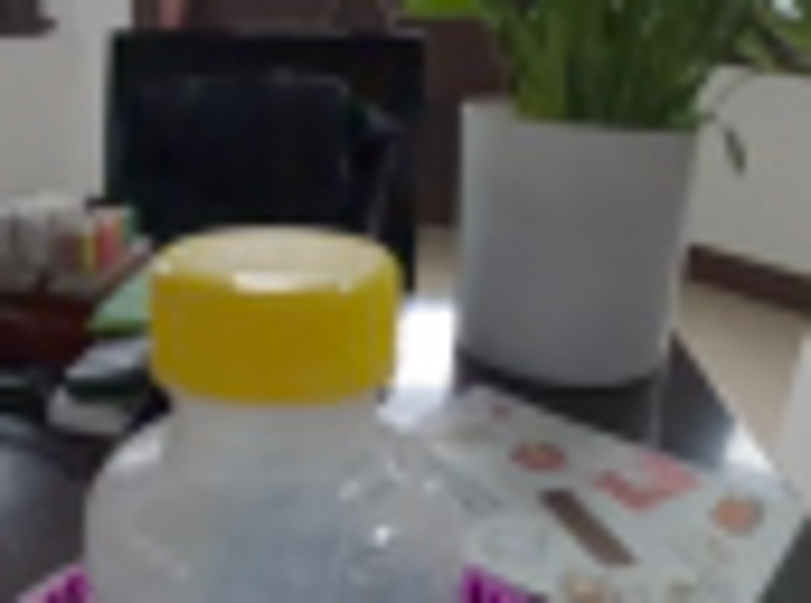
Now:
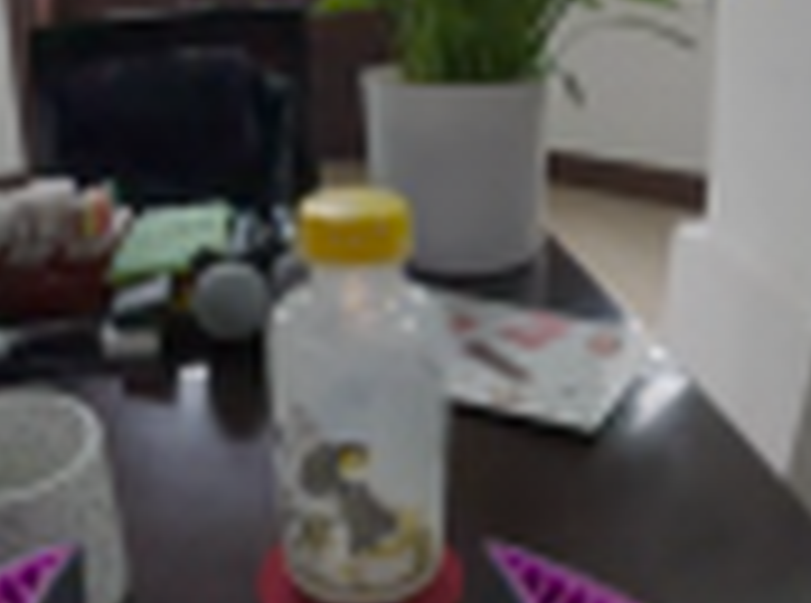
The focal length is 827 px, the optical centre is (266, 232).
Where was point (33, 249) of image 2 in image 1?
[17, 274]
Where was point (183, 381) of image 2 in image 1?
hidden
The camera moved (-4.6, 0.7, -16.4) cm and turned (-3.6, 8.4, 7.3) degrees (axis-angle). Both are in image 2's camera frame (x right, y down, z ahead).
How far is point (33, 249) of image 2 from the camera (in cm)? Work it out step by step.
Match in image 1: (17, 274)
Lens distortion: too large to triangulate
Estimated depth ≈ 66.1 cm
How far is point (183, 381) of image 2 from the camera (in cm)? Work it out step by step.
Match in image 1: hidden, so can't triangulate
Estimated depth ≈ 52.9 cm
